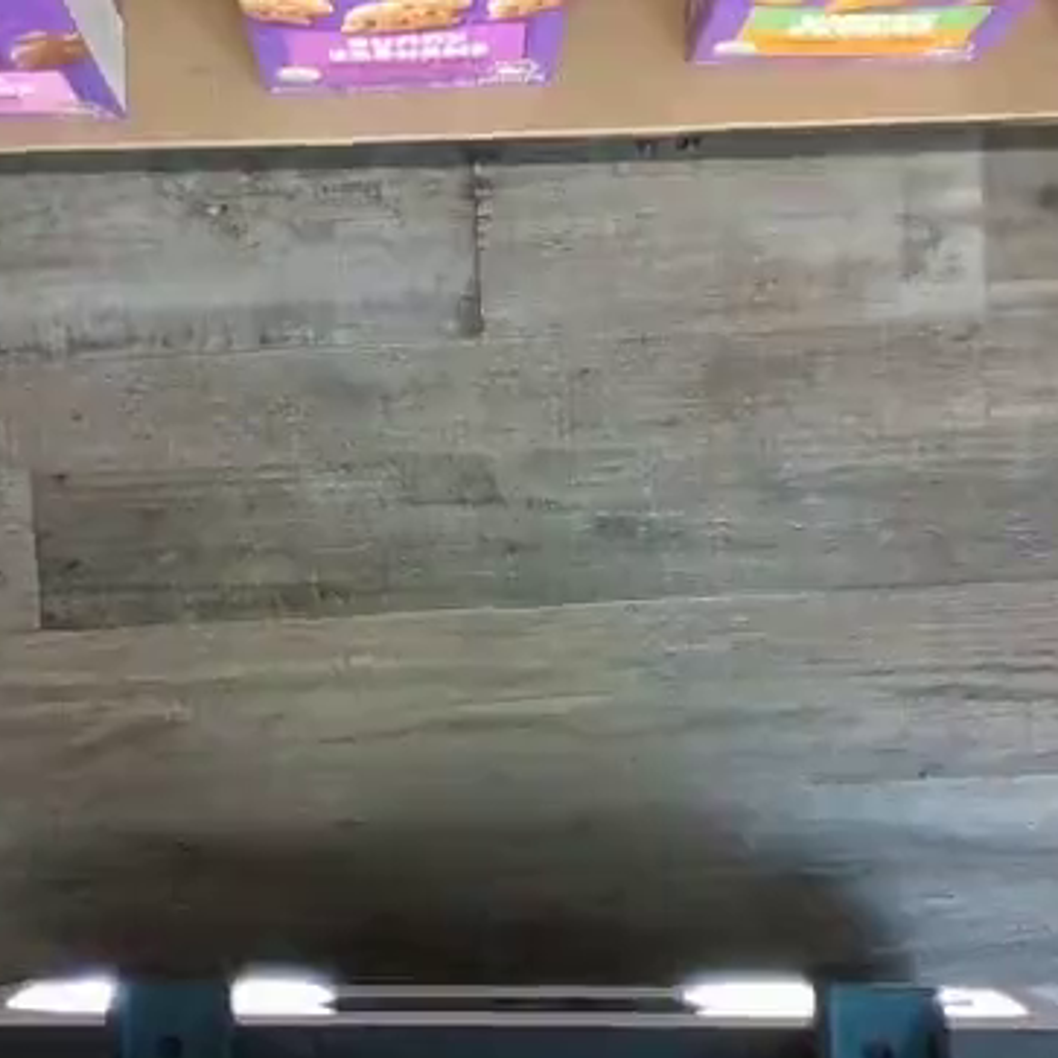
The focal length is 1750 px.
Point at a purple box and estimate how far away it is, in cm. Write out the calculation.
Position in the image: (319, 45)
Edges: (255, 46), (558, 46)
Span in pixels = 558 − 255 = 303 px
Actual span ≈ 13.7 cm
Distance = focal length × actual span ÷ span in pixels = 1750 × 13.7 ÷ 303 = 79.1 cm
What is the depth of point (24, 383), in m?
0.927
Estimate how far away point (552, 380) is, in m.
0.925
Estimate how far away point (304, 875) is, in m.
0.930
